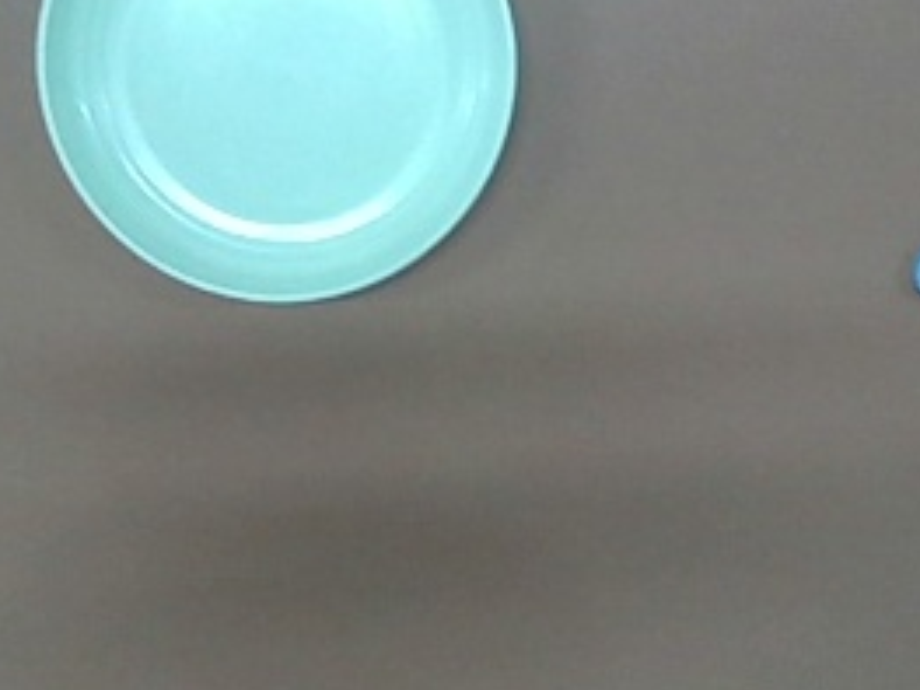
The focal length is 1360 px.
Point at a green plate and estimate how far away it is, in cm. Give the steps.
Pixel: (278, 29)
Edges: (40, 61), (515, 61)
Size in the image = 515 - 40 = 475 px
Real size ~ 19.6 cm
Depth = focal length * real size / size in the image = 1360 * 19.6 / 475 = 56.1 cm
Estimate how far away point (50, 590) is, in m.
0.619
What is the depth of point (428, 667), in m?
0.625
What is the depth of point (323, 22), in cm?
57.5
